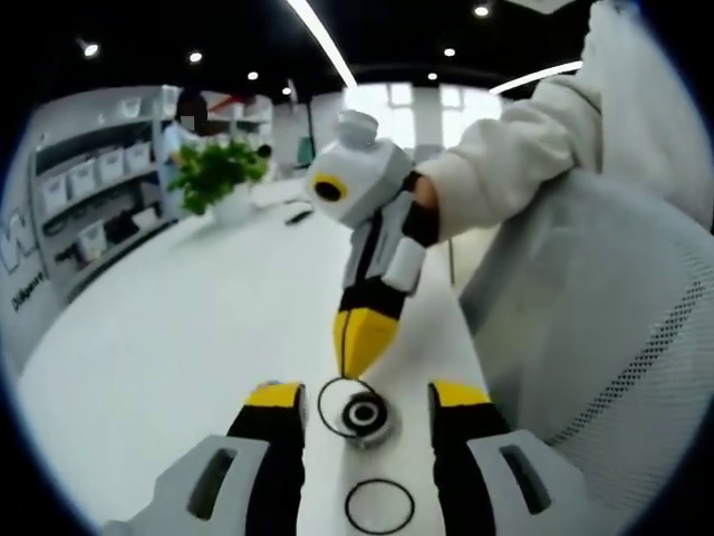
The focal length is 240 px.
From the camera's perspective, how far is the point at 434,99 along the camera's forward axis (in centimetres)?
391.0

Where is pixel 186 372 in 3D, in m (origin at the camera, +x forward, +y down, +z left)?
(0.192, 0.107, 0.194)

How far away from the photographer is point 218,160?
55.8 centimetres

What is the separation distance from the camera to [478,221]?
21.1cm

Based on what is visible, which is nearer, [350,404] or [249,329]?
[350,404]

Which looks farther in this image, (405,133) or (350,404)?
(405,133)

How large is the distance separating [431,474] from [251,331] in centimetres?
23.5

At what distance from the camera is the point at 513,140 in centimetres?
16.6

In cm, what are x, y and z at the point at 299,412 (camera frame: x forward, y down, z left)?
(8.2, 5.5, 2.6)

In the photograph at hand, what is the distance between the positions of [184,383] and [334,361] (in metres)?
0.168

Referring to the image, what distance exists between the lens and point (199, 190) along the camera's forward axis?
1.871 ft

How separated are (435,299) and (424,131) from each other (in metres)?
5.192

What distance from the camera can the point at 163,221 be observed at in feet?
5.723

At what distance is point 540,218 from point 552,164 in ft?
0.196

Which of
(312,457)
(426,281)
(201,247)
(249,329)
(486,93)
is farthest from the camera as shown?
(486,93)

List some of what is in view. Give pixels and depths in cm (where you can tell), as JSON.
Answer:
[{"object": "small metal wheel", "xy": [366, 417], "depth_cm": 14.2}, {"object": "loose ring", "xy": [379, 505]}, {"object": "thin black rubber ring", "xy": [338, 405]}]

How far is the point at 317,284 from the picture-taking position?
332 mm

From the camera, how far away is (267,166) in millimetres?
670
